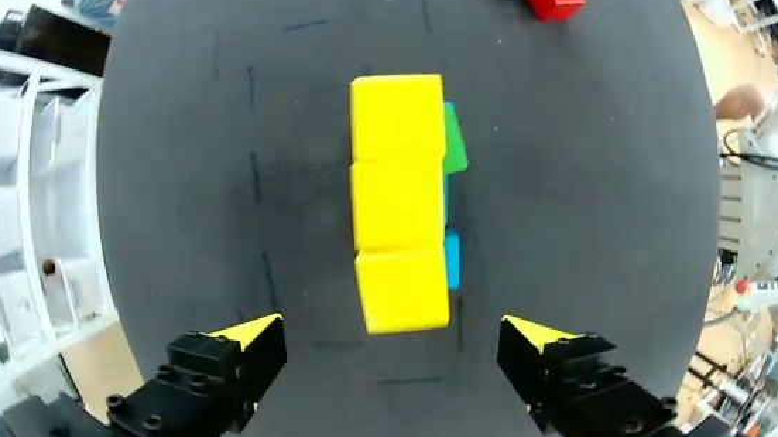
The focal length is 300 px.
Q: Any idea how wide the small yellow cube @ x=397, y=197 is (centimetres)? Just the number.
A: 3.0
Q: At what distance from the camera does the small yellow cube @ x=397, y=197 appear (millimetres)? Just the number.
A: 99
